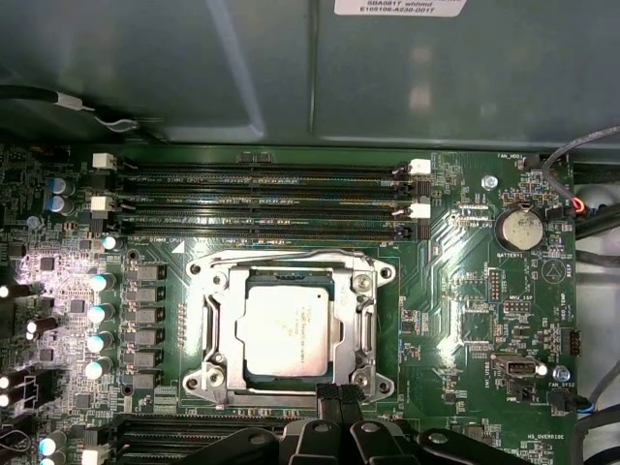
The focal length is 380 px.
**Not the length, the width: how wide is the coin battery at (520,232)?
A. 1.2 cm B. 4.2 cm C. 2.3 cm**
C

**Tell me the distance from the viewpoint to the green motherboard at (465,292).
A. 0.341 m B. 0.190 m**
B

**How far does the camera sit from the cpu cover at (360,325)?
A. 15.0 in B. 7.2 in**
B

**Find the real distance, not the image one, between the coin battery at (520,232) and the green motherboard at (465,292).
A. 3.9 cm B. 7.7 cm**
A

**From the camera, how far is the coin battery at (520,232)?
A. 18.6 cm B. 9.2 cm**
A

